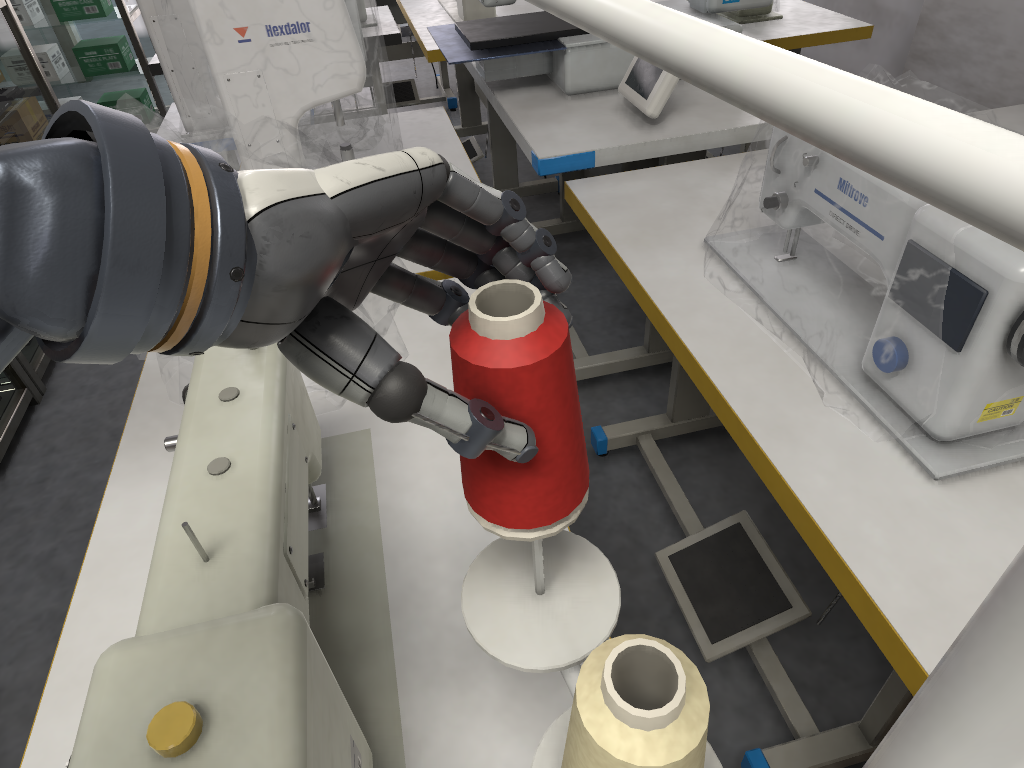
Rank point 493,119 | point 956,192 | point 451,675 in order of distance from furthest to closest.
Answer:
point 493,119 → point 451,675 → point 956,192

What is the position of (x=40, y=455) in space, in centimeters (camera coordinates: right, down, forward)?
(-137.8, 20.9, 194.6)

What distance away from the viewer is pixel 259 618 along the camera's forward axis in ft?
1.376

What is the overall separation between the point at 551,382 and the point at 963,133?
0.196 metres

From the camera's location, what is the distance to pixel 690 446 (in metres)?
1.811

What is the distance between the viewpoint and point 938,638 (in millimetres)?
638

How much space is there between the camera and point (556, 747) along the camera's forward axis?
0.332 meters

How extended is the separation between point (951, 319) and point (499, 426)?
690mm

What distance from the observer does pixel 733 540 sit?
4.603 feet

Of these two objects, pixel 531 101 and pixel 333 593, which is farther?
pixel 531 101

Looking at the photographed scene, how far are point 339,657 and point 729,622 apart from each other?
896 millimetres

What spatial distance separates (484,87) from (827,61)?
214.7 cm

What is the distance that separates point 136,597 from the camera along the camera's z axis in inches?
28.69

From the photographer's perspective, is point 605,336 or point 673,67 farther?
point 605,336

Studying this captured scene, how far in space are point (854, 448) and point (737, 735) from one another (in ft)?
2.342

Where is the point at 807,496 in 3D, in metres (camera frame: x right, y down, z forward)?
(0.344, 0.131, 0.776)

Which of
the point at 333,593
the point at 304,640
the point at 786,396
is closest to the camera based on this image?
the point at 304,640

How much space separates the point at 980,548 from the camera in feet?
2.327

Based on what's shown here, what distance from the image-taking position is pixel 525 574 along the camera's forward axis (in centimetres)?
40.9

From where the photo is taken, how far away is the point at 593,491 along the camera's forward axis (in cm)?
171.3

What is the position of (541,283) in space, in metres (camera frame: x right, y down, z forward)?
(0.013, -0.044, 0.292)

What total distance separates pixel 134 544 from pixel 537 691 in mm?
505

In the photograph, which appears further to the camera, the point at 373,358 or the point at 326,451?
the point at 326,451
